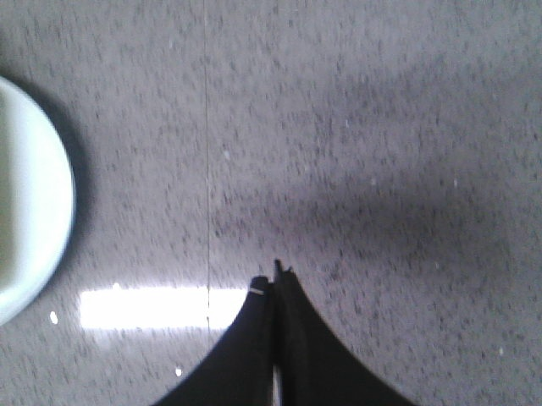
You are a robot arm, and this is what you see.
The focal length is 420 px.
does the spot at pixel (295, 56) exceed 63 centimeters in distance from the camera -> No
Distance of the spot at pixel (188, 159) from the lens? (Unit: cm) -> 28.4 centimeters
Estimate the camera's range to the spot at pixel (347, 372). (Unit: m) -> 0.069 meters
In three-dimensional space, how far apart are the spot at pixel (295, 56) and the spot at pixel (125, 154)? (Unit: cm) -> 13.4 centimeters
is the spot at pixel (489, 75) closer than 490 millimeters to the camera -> Yes
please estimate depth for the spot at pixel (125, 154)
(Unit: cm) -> 28.7 centimeters
